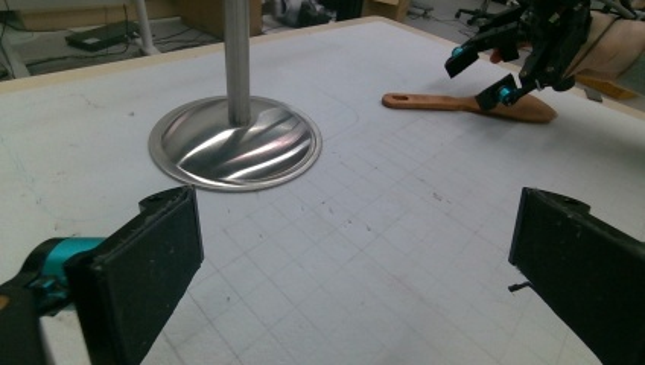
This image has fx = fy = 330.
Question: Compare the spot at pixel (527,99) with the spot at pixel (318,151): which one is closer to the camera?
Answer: the spot at pixel (318,151)

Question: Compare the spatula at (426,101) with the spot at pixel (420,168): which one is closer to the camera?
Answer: the spot at pixel (420,168)

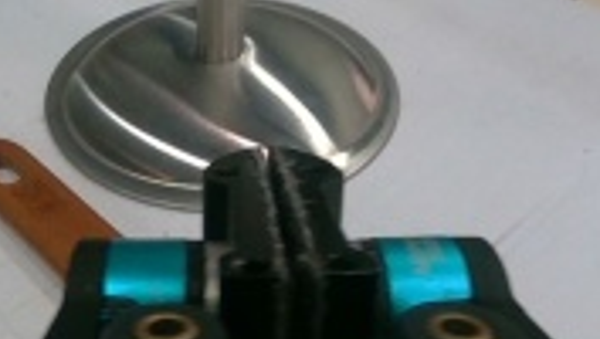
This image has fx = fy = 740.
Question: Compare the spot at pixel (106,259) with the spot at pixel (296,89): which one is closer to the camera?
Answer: the spot at pixel (106,259)

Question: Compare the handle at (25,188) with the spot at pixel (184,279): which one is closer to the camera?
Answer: the spot at pixel (184,279)

